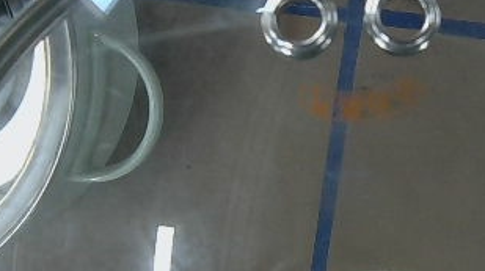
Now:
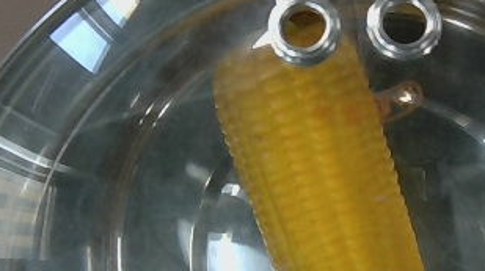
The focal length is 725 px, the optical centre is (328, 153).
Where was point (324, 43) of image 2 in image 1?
moved
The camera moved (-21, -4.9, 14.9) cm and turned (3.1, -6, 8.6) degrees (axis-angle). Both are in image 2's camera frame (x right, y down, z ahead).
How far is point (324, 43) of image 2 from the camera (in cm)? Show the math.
Match in image 1: it moved, so can't triangulate
Estimated depth ≈ 20.6 cm
